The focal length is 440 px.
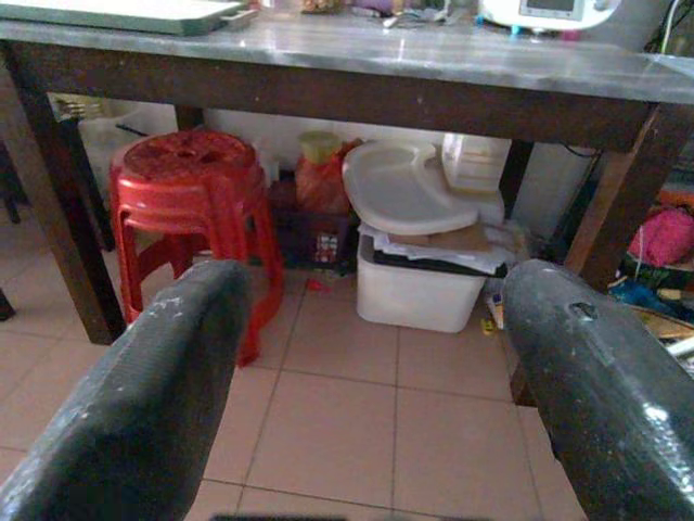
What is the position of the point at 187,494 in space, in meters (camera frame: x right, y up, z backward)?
(-0.026, -0.037, -0.069)

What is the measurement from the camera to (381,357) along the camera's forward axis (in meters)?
1.076

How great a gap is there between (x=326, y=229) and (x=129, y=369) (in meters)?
1.203

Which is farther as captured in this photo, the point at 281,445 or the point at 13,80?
the point at 281,445

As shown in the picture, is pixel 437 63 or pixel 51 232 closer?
pixel 437 63

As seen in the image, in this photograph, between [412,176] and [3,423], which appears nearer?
[3,423]

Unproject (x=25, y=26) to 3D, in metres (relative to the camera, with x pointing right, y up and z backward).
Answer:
(-0.448, 0.319, -0.605)

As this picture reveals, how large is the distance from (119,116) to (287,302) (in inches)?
27.39

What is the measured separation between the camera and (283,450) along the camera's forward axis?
0.879 meters

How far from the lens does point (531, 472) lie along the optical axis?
87.2cm

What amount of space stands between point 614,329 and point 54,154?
0.924 metres

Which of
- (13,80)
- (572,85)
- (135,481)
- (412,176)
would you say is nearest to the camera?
(135,481)

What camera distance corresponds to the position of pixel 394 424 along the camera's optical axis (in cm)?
93.5

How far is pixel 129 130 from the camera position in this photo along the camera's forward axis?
122.1cm

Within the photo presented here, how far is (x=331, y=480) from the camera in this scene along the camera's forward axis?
0.840 meters

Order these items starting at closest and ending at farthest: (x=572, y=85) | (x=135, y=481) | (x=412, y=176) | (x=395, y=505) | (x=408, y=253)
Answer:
(x=135, y=481)
(x=572, y=85)
(x=395, y=505)
(x=408, y=253)
(x=412, y=176)

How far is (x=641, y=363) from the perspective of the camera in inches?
2.43

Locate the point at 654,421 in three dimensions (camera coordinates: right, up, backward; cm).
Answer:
(3.9, -2.1, -5.6)

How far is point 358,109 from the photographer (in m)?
0.633

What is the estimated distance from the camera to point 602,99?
1.939 ft

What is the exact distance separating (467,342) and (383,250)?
1.127ft

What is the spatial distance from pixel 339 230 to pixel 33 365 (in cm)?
80.5

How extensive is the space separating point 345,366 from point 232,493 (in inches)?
14.20
